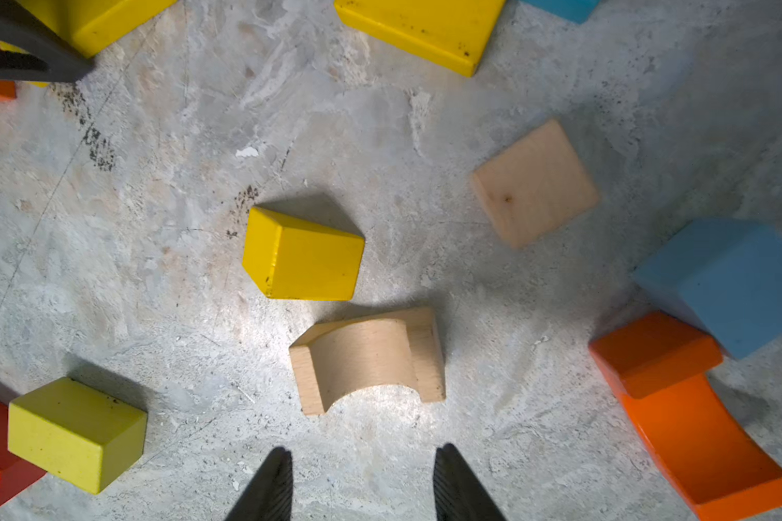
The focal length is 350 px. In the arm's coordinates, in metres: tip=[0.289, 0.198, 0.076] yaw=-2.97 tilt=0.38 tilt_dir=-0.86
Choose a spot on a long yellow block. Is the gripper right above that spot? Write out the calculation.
Long yellow block: pixel (75, 431)
Where the gripper would land: (382, 367)
Offset right in the image ≈ -0.153 m
Offset up in the image ≈ -0.038 m
Image right, in the arm's axes = (cos(yaw), sin(yaw)) = (cos(-2.97), sin(-2.97)) = (-0.985, -0.171)
Image up, in the arm's axes = (-sin(yaw), cos(yaw)) = (0.171, -0.985)
Move = offset right × image right + offset up × image up = -0.153 × (-0.985, -0.171) + (-0.038) × (0.171, -0.985) = (0.144, 0.064) m
New position = tip + move = (0.289, 0.198) + (0.144, 0.064) = (0.433, 0.262) m
Length of the move = √(0.144² + 0.064²) = 0.158 m
Lined up (within 0.02 m)? 0.158 ≥ 0.02, so no
